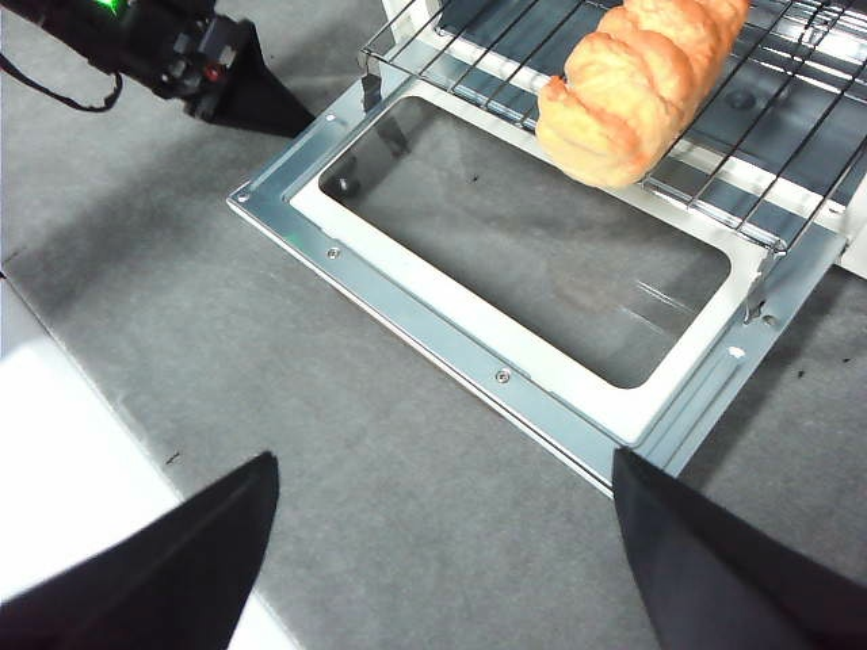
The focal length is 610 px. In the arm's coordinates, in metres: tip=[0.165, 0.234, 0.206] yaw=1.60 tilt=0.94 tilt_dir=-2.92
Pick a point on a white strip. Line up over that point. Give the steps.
White strip: pixel (81, 474)
Spot straight below the gripper: (543, 592)
Error right in the image ≈ -0.251 m
Error up in the image ≈ 0.064 m
Image right, in the arm's axes = (cos(yaw), sin(yaw)) = (cos(1.60), sin(1.60)) = (-0.029, 1.000)
Image up, in the arm's axes = (-sin(yaw), cos(yaw)) = (-1.000, -0.029)
Move = error right × image right + error up × image up = -0.251 × (-0.029, 1.000) + 0.064 × (-1.000, -0.029) = (-0.057, -0.253) m
New position = tip + move = (0.165, 0.234) + (-0.057, -0.253) = (0.108, -0.019) m
Distance to move = √((-0.057)² + (-0.253)²) = 0.259 m
Lined up already (within 0.02 m)? 0.259 ≥ 0.02, so no
